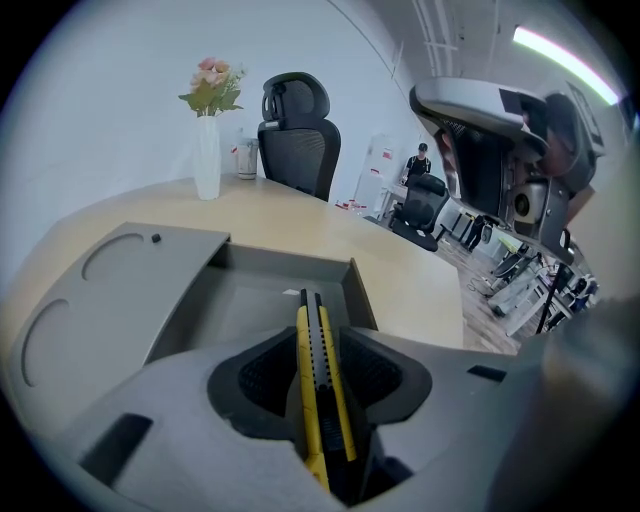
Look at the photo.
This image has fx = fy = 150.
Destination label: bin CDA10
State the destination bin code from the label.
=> CDA10
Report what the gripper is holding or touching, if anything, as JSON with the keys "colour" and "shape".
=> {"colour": "yellow and dark grey", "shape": "long and narrow"}
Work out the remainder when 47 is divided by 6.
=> 5
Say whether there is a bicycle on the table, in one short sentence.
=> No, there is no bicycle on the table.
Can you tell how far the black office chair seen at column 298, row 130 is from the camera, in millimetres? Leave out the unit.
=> 413
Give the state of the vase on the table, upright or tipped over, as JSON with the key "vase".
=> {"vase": "upright"}
